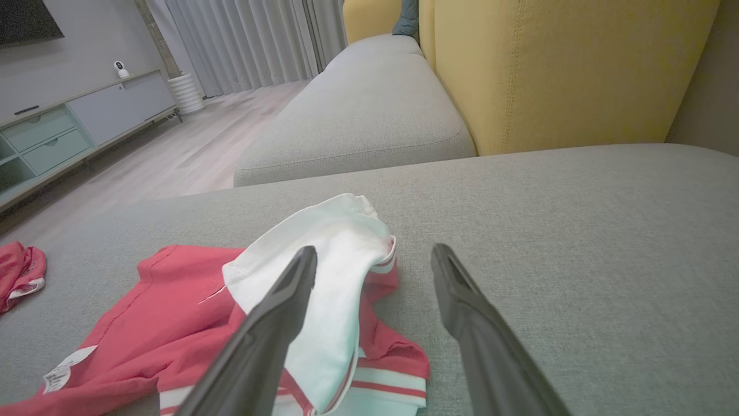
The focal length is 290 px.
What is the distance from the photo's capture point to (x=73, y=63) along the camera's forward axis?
2106mm

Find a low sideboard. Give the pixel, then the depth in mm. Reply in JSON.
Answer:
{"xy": [74, 121], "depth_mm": 1831}

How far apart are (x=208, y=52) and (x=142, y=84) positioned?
4.596 feet

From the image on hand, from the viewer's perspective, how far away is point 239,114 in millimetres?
2609

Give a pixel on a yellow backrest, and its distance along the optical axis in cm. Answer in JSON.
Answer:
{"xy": [549, 70], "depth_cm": 42.6}

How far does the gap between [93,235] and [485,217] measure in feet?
1.908

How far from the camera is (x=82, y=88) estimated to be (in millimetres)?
2176

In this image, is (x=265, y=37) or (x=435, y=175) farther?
(x=265, y=37)

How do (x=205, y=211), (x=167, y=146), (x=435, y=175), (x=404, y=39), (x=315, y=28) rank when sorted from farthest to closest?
(x=315, y=28) > (x=167, y=146) > (x=404, y=39) > (x=205, y=211) > (x=435, y=175)

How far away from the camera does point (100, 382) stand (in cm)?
18.5

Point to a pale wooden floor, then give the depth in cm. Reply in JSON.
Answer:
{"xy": [191, 144], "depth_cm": 211.5}

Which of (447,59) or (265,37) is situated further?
(265,37)

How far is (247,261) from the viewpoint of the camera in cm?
19.1

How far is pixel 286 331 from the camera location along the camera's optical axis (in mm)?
79

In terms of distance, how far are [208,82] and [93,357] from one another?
4.374 metres

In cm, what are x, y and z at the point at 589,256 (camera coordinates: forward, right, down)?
(22.9, 18.0, 2.1)

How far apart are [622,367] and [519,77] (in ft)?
1.456

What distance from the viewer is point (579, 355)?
0.175m

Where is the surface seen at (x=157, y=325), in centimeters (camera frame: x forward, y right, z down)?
(23.7, -18.1, 8.0)

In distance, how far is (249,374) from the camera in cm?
6.2
